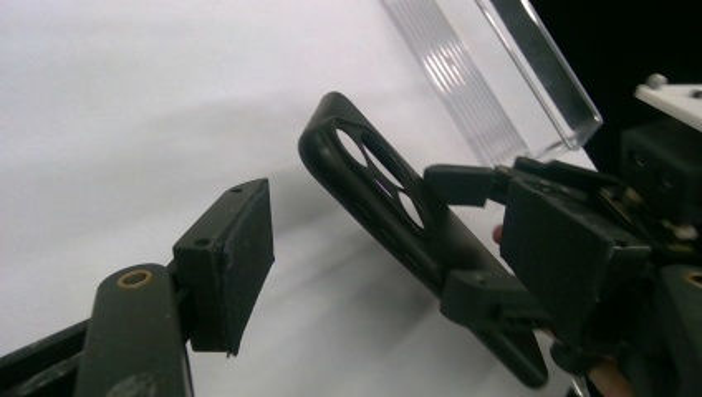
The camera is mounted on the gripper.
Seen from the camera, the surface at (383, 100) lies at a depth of 11 inches.
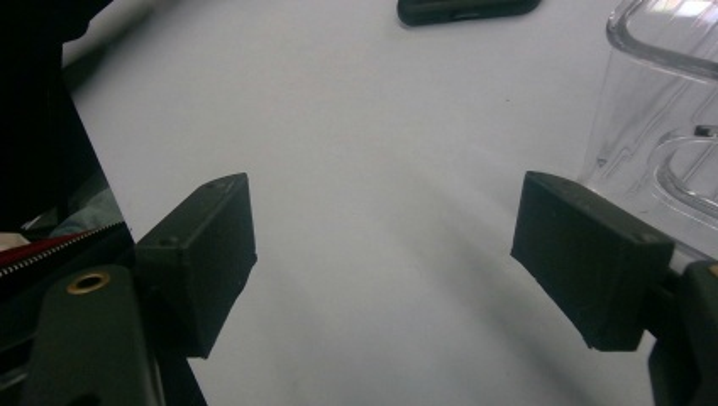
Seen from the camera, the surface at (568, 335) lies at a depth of 5 inches.
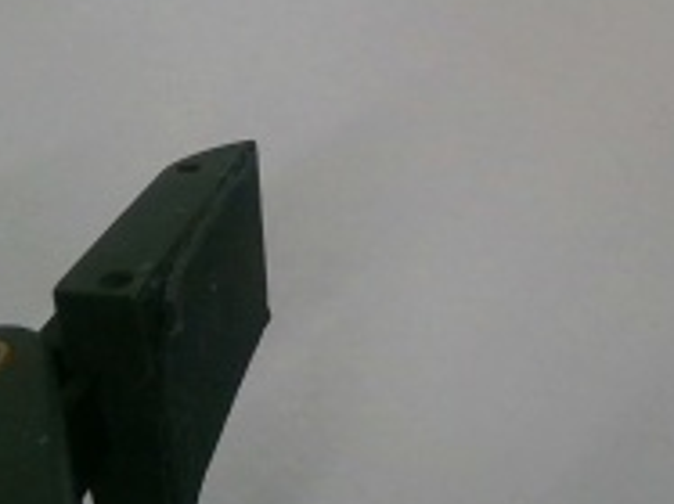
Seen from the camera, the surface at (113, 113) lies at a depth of 7 inches.
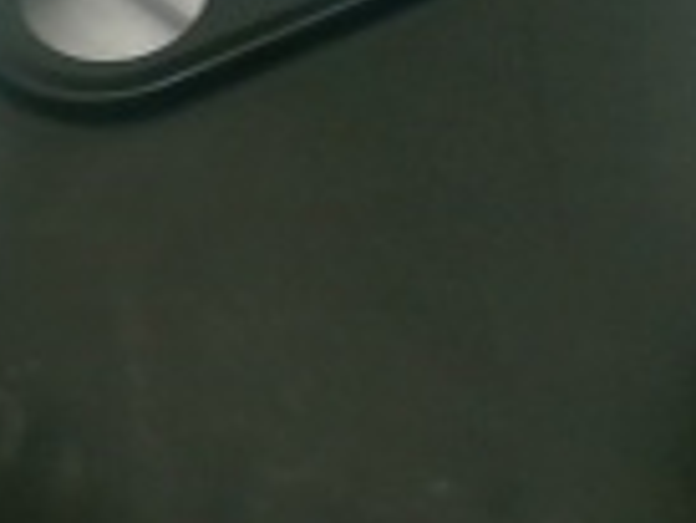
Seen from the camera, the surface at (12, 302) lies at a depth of 3 inches.
